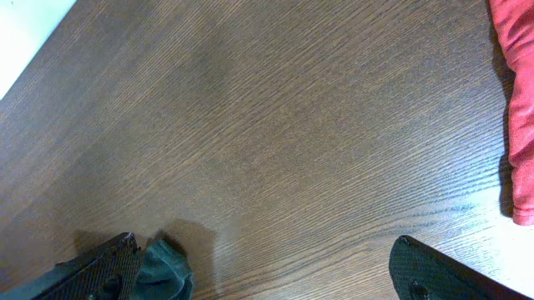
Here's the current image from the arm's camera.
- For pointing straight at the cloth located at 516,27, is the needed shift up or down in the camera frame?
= up
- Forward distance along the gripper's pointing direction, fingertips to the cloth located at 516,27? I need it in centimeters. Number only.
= 14.7
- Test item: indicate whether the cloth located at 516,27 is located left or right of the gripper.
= right
